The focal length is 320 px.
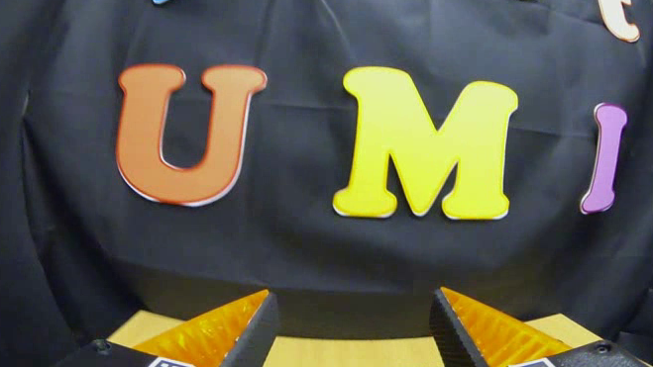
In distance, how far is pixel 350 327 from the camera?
0.70m

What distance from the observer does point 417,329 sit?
0.70 meters

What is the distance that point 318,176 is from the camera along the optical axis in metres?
0.62

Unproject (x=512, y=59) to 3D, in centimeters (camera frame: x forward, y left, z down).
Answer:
(57.4, -41.3, -31.6)

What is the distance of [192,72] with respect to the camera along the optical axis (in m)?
0.62

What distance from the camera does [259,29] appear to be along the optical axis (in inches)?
24.34

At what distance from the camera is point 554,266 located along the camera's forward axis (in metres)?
0.64

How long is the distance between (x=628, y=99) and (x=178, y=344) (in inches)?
40.60

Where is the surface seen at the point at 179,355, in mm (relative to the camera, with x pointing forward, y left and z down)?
(82, 50, 64)

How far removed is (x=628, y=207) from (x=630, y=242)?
0.457 feet

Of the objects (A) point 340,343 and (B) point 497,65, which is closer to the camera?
(B) point 497,65

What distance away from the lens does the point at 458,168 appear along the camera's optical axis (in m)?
0.61

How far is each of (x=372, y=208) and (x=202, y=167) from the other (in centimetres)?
36.1

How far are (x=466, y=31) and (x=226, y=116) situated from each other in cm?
56.0

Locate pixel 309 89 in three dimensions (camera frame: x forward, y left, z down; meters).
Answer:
(0.612, 0.037, -0.214)

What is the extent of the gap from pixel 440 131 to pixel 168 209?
0.60 meters

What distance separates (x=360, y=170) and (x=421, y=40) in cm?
34.0

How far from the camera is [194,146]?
0.63m

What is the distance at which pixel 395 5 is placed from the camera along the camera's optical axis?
575mm
